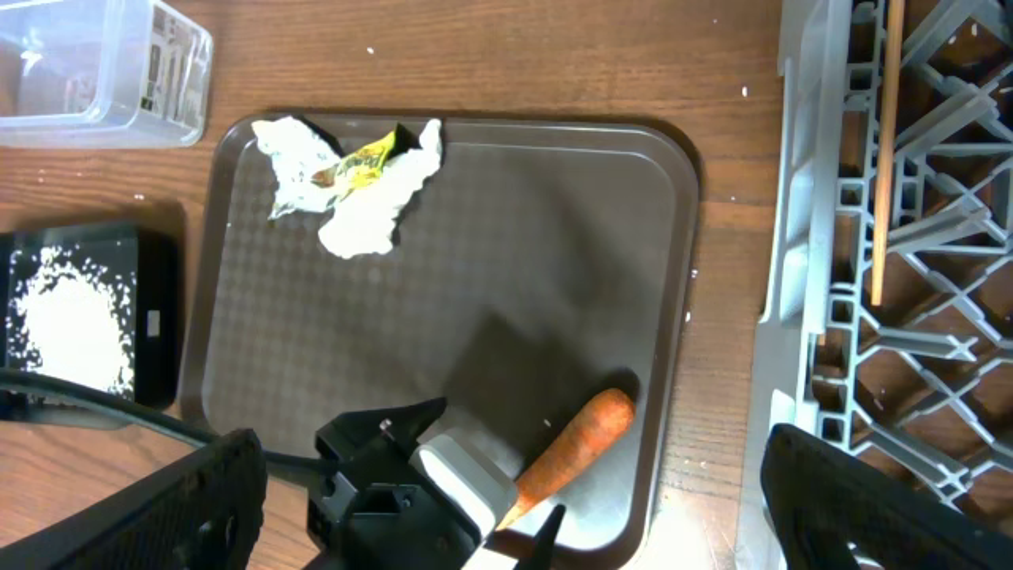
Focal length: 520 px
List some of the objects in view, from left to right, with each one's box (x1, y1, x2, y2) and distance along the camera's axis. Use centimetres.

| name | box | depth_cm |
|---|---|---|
| clear plastic container | [0, 0, 212, 147] | 54.5 |
| gray tray | [180, 114, 698, 568] | 36.4 |
| crumpled white tissue | [252, 117, 340, 220] | 42.0 |
| yellow wrapper | [312, 131, 396, 200] | 38.9 |
| crumpled white tissue | [318, 119, 442, 260] | 38.7 |
| orange carrot | [497, 388, 636, 530] | 31.7 |

